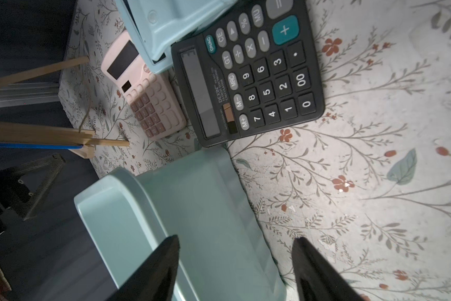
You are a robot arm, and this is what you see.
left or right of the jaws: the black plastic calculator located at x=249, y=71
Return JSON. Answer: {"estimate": "right"}
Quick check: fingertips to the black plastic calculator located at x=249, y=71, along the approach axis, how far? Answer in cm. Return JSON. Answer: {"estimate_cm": 13.2}
